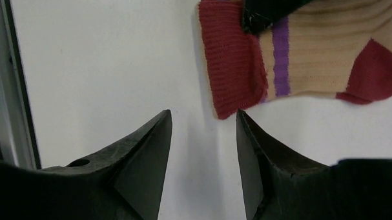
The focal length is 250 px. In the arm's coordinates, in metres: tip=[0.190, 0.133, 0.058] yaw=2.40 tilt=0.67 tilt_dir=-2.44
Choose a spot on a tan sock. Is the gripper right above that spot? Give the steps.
Tan sock: pixel (310, 54)
Going straight down, the gripper lands at: (199, 94)
Gap right in the picture: about 0.081 m
Gap up in the picture: about 0.033 m
Picture right, in the arm's axes = (cos(yaw), sin(yaw)) = (cos(2.40), sin(2.40)) = (-0.737, 0.675)
Picture up, in the arm's axes = (-sin(yaw), cos(yaw)) = (-0.675, -0.737)
Move = gap right * picture right + gap up * picture up = 0.081 * (-0.737, 0.675) + 0.033 * (-0.675, -0.737) = (-0.082, 0.030) m
New position = tip + move = (0.190, 0.133) + (-0.082, 0.030) = (0.108, 0.163) m
Length of the move = sqrt((-0.082)^2 + 0.030^2) = 0.087 m
Lined up (within 0.02 m)? 0.087 >= 0.02, so no
